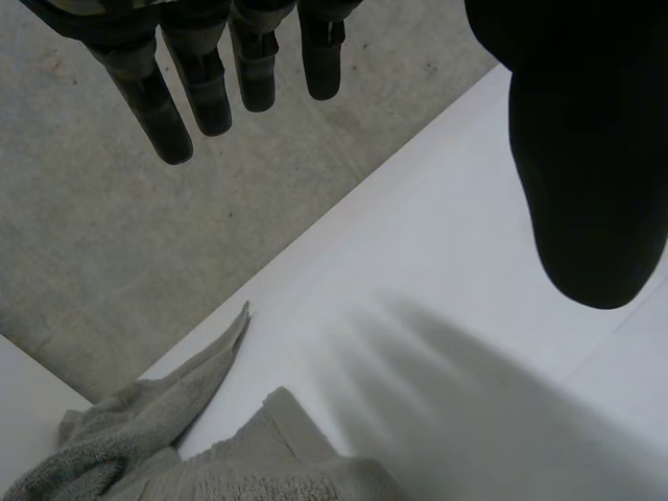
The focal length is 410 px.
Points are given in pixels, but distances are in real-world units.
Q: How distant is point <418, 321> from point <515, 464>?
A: 12.2 cm
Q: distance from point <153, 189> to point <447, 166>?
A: 42.7 cm
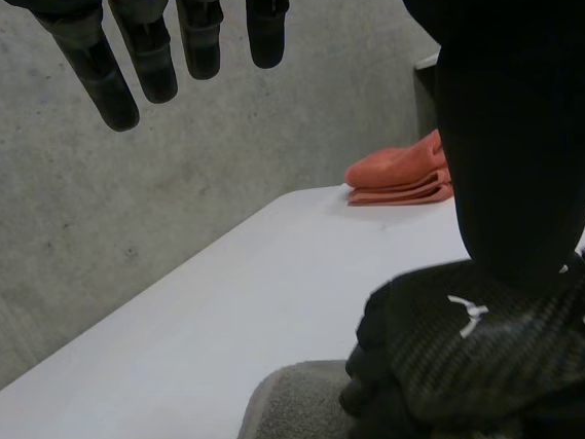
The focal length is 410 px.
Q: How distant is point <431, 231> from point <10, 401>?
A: 60.7 cm
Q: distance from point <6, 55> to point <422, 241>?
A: 65.9 cm
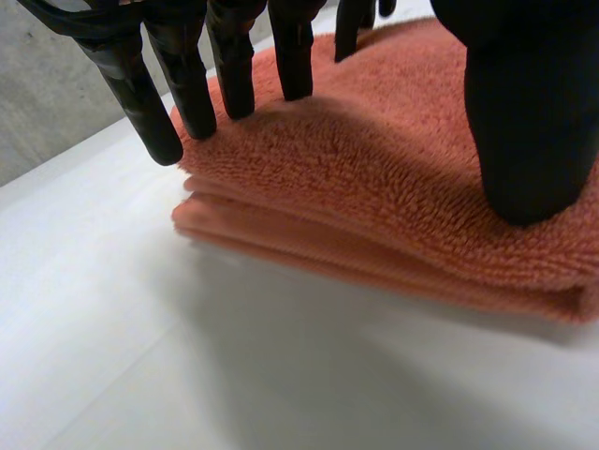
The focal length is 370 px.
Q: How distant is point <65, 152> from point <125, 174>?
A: 30.1 cm
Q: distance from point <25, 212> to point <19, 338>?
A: 22.5 cm
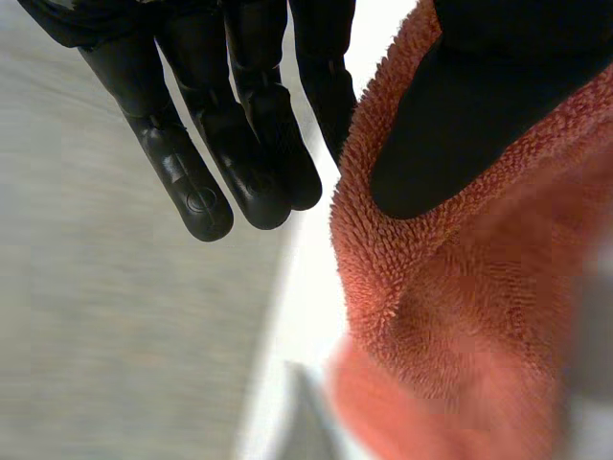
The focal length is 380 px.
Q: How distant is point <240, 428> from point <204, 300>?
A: 19.2 cm
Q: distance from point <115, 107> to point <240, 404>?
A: 45.1 cm
